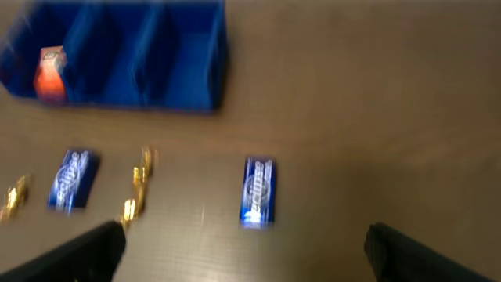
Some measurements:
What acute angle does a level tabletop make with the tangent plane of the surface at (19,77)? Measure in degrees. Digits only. 81
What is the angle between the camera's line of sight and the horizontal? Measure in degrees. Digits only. 65
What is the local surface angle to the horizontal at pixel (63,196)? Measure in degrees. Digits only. 4
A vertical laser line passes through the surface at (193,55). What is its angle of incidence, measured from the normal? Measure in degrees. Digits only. 2
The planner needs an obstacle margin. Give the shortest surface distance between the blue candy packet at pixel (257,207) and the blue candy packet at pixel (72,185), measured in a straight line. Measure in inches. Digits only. 7.9
